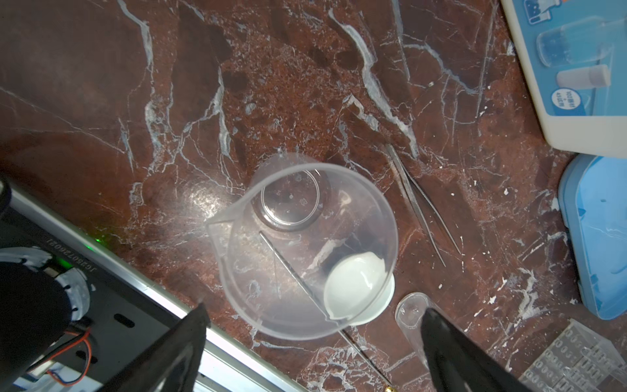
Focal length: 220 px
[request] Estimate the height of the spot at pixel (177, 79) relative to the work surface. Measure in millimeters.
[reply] 0 mm
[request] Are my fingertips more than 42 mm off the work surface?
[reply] yes
